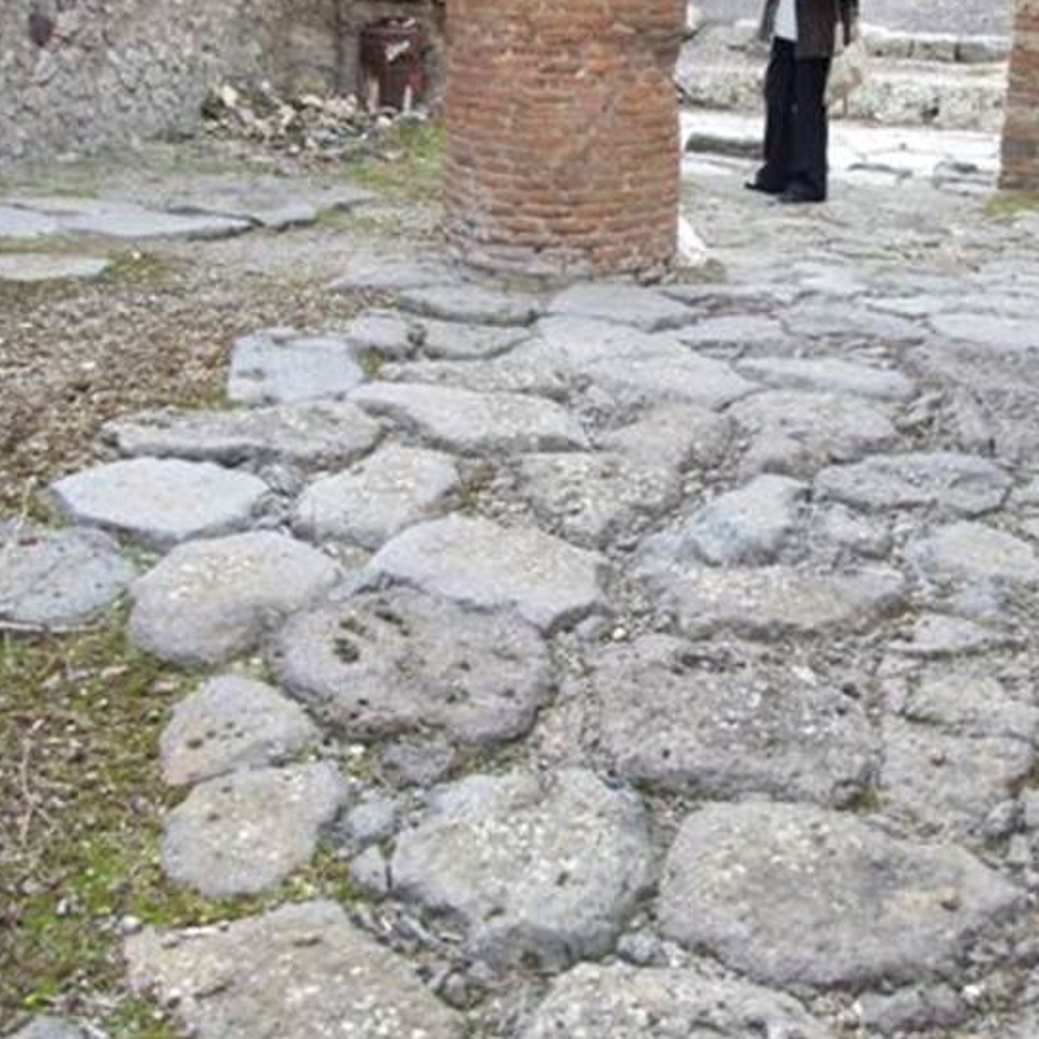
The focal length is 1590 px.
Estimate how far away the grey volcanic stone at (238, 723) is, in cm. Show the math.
Edges: (159, 764), (314, 723)
Actual span ≈ 26.6 cm
Span in the image = √((314 − 159)² + (764 − 723)²) = 160 px
Distance from the camera = focal length × actual span ÷ span in the image = 1590 × 26.6 ÷ 160 = 264.3 cm
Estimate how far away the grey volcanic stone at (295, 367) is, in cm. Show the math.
Edges: (227, 372), (365, 372)
Actual span ≈ 38.3 cm
Span in the image = 365 − 227 = 138 px
Distance from the camera = focal length × actual span ÷ span in the image = 1590 × 38.3 ÷ 138 = 441.3 cm
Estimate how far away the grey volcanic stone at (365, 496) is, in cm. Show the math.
Edges: (303, 533), (455, 459)
Actual span ≈ 37.8 cm
Span in the image = √((455 − 303)² + (533 − 459)²) = 169 px
Distance from the camera = focal length × actual span ÷ span in the image = 1590 × 37.8 ÷ 169 = 355.6 cm
